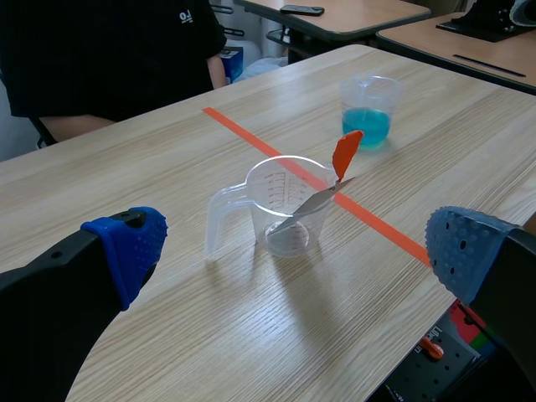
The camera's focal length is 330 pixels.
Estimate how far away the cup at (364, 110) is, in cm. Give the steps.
Physical span ≈ 7.7 cm
Edges: (342, 106), (392, 115)
Apparent span = √((392 − 342)² + (115 − 106)²) = 51 px
Depth = focal length × physical span / apparent span = 330 × 7.7 / 51 = 49.8 cm
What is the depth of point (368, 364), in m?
0.29
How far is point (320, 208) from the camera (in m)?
0.31
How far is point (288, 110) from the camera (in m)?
0.64
